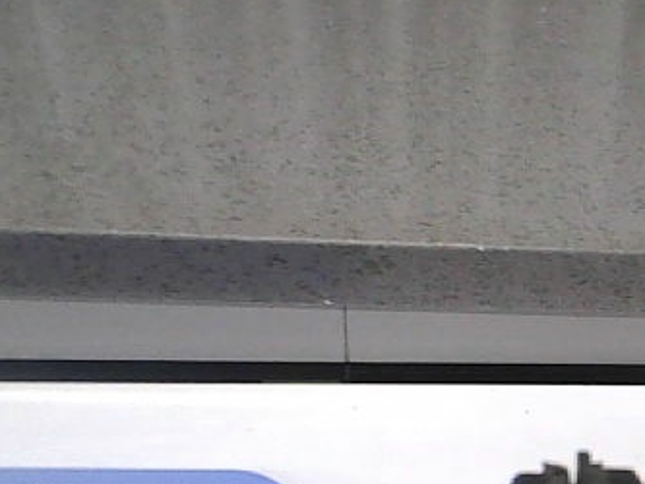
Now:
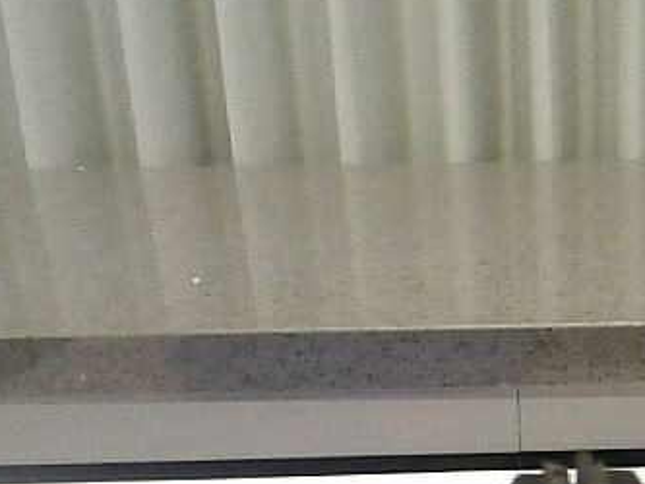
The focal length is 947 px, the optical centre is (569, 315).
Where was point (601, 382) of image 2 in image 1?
[437, 303]
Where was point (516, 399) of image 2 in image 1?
[340, 312]
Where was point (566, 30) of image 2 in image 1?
out of view
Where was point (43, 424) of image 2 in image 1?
out of view
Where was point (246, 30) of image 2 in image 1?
out of view
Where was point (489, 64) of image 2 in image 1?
out of view
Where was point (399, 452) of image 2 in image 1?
[207, 358]
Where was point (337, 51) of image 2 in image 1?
out of view
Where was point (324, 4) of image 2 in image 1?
out of view
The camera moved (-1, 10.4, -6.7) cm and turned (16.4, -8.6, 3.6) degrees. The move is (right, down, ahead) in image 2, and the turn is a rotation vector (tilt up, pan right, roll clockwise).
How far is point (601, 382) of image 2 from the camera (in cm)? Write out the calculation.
Same point in image 1: (437, 303)
Lens distortion: small
Without the rotation = (437, 303) rotated by (-16.4, 8.6, -3.6) degrees = (587, 584)
Shift in y = 584 - 382 = 202 px
Pixels from centre = 584 - 315 = 269 px
Depth = (focal length * move down - pixels from centre * move ahead) / shift = (947 * 10.4 - 269 * (-6.7)) / 202 = (9848.8 - (-1802.3)) / 202 = 11651.1 / 202 = 57.7 cm
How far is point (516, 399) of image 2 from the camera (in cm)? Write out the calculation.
Same point in image 1: (340, 312)
Lens distortion: small
Without the rotation = (340, 312) rotated by (-16.4, 8.6, -3.6) degrees = (490, 598)
Shift in y = 598 - 399 = 199 px
Pixels from centre = 598 - 315 = 283 px
Depth = (focal length * move down - pixels from centre * move ahead) / shift = (947 * 10.4 - 283 * (-6.7)) / 199 = (9848.8 - (-1896.1)) / 199 = 11744.9 / 199 = 59.0 cm
